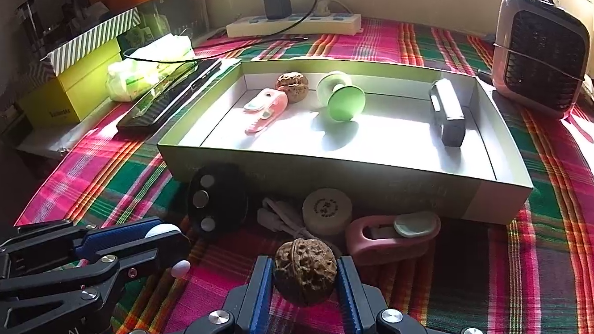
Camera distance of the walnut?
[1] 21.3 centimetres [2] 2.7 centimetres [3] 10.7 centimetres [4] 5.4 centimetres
3
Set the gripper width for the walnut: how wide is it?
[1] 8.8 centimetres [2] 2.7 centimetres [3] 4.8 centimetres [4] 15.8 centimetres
2
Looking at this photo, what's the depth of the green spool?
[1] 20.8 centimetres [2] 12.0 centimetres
1
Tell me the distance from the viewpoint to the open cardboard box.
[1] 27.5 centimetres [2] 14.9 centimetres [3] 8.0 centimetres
2
